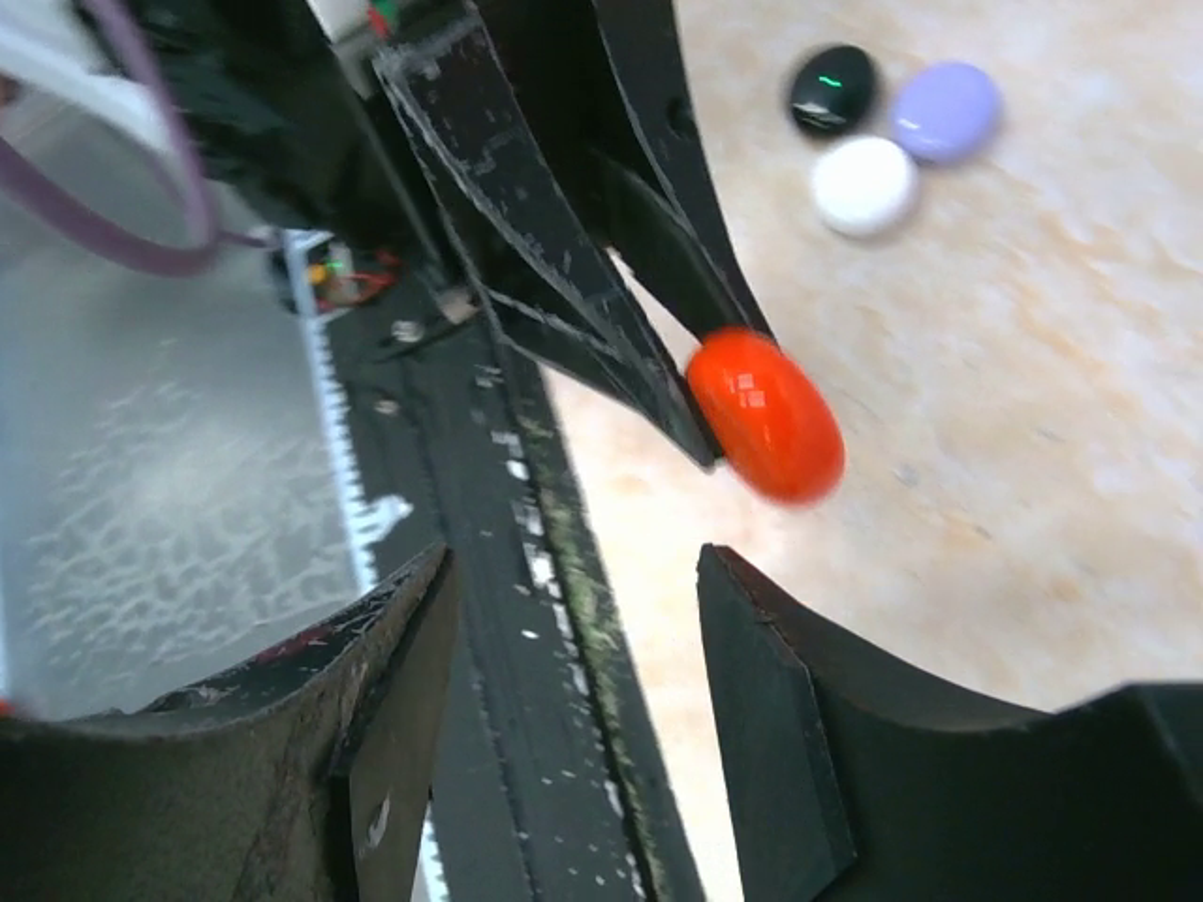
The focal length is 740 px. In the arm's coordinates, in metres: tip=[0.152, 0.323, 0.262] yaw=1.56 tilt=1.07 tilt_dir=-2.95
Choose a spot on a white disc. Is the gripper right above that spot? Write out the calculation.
White disc: pixel (867, 179)
Going straight down, the gripper lands at: (754, 571)
Gap right in the picture ≈ 0.064 m
Gap up in the picture ≈ 0.192 m
Picture right, in the arm's axes = (cos(yaw), sin(yaw)) = (cos(1.56), sin(1.56)) = (0.011, 1.000)
Picture up, in the arm's axes = (-sin(yaw), cos(yaw)) = (-1.000, 0.011)
Move = gap right × picture right + gap up × picture up = 0.064 × (0.011, 1.000) + 0.192 × (-1.000, 0.011) = (-0.191, 0.066) m
Target = tip + move = (0.152, 0.323) + (-0.191, 0.066) = (-0.039, 0.389) m
Distance to move = √((-0.191)² + 0.066²) = 0.202 m
Lined up (within 0.02 m)? 0.202 ≥ 0.02, so no
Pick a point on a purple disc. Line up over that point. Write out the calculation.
Purple disc: pixel (946, 113)
Going straight down, the gripper lands at: (754, 571)
Gap right in the picture ≈ 0.102 m
Gap up in the picture ≈ 0.218 m
Picture right, in the arm's axes = (cos(yaw), sin(yaw)) = (cos(1.56), sin(1.56)) = (0.011, 1.000)
Picture up, in the arm's axes = (-sin(yaw), cos(yaw)) = (-1.000, 0.011)
Move = gap right × picture right + gap up × picture up = 0.102 × (0.011, 1.000) + 0.218 × (-1.000, 0.011) = (-0.217, 0.104) m
Target = tip + move = (0.152, 0.323) + (-0.217, 0.104) = (-0.065, 0.427) m
Distance to move = √((-0.217)² + 0.104²) = 0.241 m
Already lined up (within 0.02 m)? 0.241 ≥ 0.02, so no
